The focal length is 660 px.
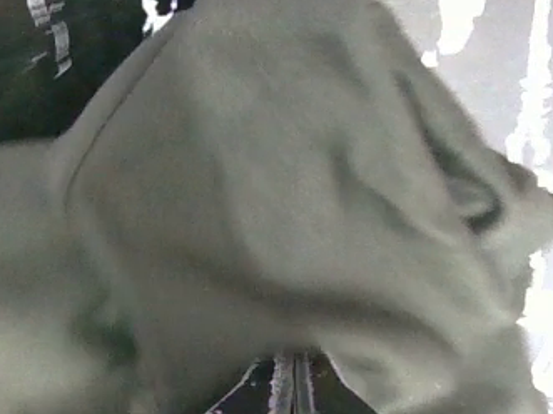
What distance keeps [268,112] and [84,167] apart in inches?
1.42

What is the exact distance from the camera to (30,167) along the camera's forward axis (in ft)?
0.402

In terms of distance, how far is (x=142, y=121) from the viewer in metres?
0.123

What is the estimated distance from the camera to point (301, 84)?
130mm

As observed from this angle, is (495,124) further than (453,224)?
Yes

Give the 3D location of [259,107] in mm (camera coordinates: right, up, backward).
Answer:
(-3, 19, -128)

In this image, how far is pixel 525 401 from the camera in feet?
0.574

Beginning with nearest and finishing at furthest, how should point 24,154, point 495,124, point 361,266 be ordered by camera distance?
point 24,154, point 361,266, point 495,124

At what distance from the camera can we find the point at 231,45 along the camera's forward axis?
12.3 cm

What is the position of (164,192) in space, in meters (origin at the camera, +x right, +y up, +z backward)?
(-0.021, 0.003, -0.128)

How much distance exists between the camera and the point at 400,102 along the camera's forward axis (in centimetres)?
14.0

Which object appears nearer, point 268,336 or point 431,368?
point 268,336

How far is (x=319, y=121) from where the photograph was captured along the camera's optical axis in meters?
0.133

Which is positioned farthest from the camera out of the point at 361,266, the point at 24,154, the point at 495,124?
the point at 495,124

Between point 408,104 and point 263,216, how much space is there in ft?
0.134

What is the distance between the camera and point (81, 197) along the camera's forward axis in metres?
0.124

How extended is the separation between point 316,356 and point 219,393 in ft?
0.085

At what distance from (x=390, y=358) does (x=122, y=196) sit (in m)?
0.073

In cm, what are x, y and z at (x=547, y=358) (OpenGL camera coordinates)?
(10.3, -5.7, -24.0)

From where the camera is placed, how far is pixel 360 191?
5.58 inches

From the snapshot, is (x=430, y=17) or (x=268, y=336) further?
(x=430, y=17)

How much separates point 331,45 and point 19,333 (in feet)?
0.275

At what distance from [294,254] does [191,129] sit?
0.034 meters
